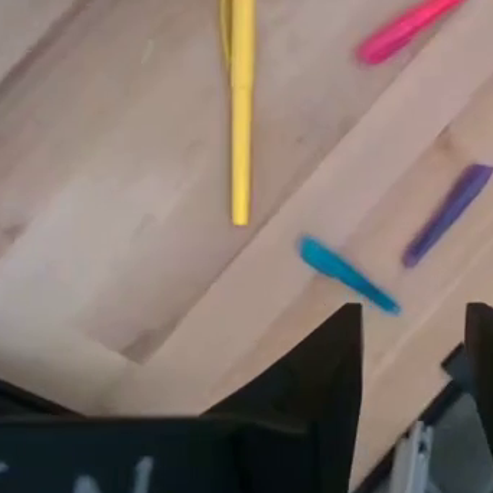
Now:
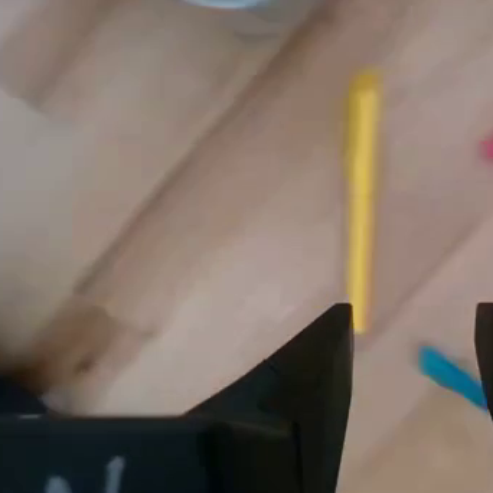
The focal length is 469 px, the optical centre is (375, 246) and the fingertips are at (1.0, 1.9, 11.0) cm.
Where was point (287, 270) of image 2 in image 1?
[166, 163]
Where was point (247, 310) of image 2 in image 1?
[122, 207]
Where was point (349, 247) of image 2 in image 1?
[230, 140]
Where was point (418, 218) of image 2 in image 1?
[296, 115]
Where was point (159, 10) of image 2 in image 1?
out of view
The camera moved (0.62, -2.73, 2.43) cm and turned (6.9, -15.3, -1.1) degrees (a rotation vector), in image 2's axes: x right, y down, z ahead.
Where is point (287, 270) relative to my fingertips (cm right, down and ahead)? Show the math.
In image 1: (166, 163)
Lens distortion: small
Corrected for the turn = (166, 163) rotated by (-6.9, 15.3, 1.1) degrees = (306, 222)
Disparity in y = 222 − 270 = -48 px
Pixels from centre = 222 − 246 = -24 px
Depth = (focal length × move down − pixels from centre × move ahead) / disparity = (469 × (-2.73) − (-24) × 2.43) / (-48) = (-1280.37 − (-58.32)) / (-48) = -1222.05 / (-48) = 25.5 cm
Right of the camera = (x − centre x) × depth / focal length = (287 − 375) × 25.5 / 469 = -4.8 cm
Down from the camera = (y − centre y) × depth / focal length = (270 − 246) × 25.5 / 469 = 1.3 cm
From the fingertips = (right, down, depth) − fingertips = (-4.8, 1.3, 25.5) − (1.0, 1.9, 11.0) = (-5.8, -0.6, 14.5) cm
Between the fingers? no
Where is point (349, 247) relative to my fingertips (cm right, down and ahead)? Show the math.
In image 1: (230, 140)
Lens distortion: small
Corrected for the turn = (230, 140) rotated by (-6.9, 15.3, 1.1) degrees = (363, 200)
Disparity in y = 200 − 247 = -47 px
Pixels from centre = 200 − 246 = -46 px
Depth = (focal length × move down − pixels from centre × move ahead) / disparity = (469 × (-2.73) − (-46) × 2.43) / (-47) = (-1280.37 − (-111.78)) / (-47) = -1168.59 / (-47) = 24.9 cm
Right of the camera = (x − centre x) × depth / focal length = (349 − 375) × 24.9 / 469 = -1.4 cm
Down from the camera = (y − centre y) × depth / focal length = (247 − 246) × 24.9 / 469 = 0.1 cm
From the fingertips = (right, down, depth) − fingertips = (-1.4, 0.1, 24.9) − (1.0, 1.9, 11.0) = (-2.4, -1.8, 13.9) cm
Between the fingers? no
